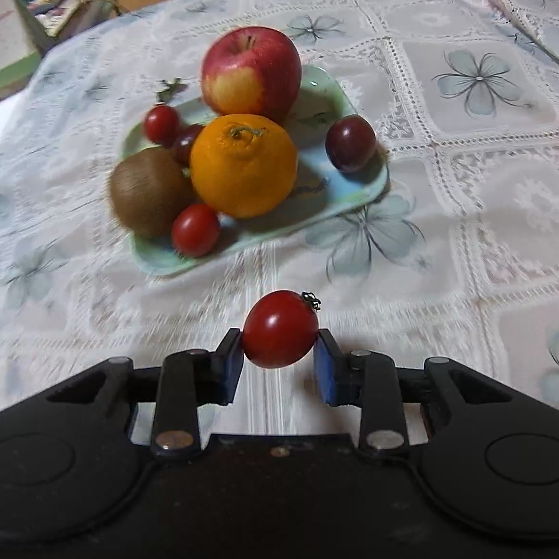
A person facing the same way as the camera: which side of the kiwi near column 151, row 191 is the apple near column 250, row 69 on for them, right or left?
right
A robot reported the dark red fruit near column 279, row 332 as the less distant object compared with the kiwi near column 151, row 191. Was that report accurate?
yes
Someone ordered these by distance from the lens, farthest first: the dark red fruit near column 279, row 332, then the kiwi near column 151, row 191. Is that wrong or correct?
wrong
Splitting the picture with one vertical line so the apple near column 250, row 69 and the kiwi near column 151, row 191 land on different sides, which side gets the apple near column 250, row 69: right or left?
right
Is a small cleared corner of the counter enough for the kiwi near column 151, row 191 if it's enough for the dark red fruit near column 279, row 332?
no
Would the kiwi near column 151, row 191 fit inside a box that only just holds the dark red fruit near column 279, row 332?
no
